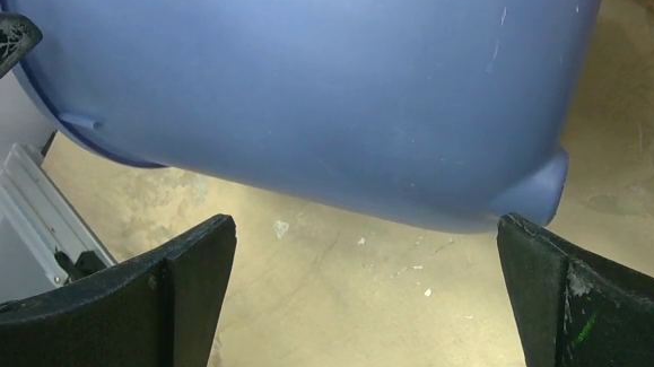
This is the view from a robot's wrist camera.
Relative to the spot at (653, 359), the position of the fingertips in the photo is higher.
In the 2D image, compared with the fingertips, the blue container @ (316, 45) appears higher.
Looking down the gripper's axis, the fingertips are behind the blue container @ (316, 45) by 5.6 centimetres.
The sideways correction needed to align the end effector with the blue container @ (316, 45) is 1.8 centimetres left.
